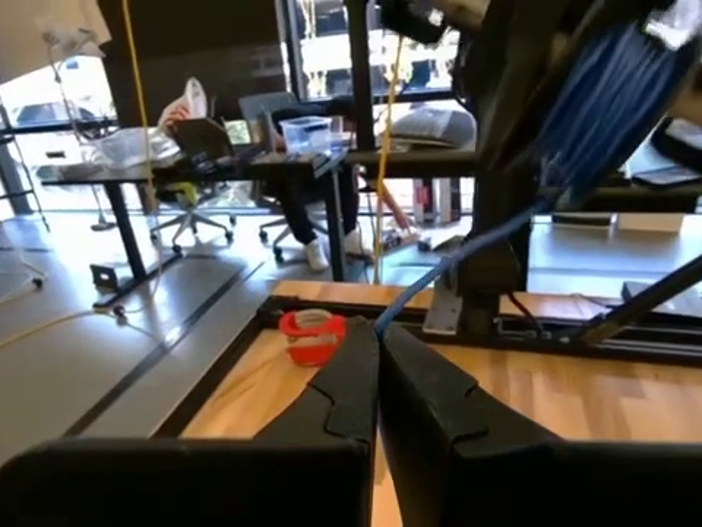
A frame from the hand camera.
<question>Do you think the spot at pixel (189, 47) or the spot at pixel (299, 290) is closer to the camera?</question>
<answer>the spot at pixel (299, 290)</answer>
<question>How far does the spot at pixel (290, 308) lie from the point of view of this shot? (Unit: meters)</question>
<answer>approx. 0.908 m</answer>
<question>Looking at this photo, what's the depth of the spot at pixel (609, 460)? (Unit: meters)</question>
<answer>approx. 0.035 m</answer>
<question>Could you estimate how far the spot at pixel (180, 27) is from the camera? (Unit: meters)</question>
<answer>approx. 2.196 m</answer>
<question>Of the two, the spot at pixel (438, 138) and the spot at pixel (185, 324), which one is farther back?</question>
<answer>the spot at pixel (185, 324)</answer>
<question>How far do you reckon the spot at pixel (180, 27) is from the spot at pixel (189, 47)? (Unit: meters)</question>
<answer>approx. 0.095 m</answer>
